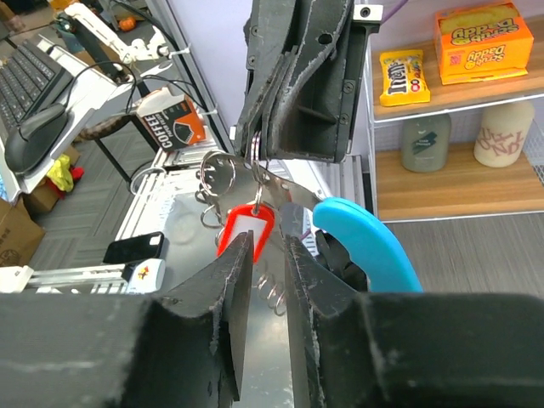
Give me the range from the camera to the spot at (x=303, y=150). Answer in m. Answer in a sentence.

The distance from the camera to the spot at (x=303, y=150) is 0.177 meters.

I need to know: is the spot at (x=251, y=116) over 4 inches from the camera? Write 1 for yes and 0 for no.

1

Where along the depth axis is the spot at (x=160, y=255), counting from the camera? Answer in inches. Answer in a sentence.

From where the picture was taken, the spot at (x=160, y=255) is about 28.3 inches away.

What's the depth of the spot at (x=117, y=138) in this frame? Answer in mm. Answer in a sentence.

The distance between the lens and the spot at (x=117, y=138) is 2682 millimeters.

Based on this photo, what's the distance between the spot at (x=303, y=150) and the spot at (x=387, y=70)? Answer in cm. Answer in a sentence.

Measured in 3D, the distance from the spot at (x=303, y=150) to the spot at (x=387, y=70) is 41.0 centimeters.

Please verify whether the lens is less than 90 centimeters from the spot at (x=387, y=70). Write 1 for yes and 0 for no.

1

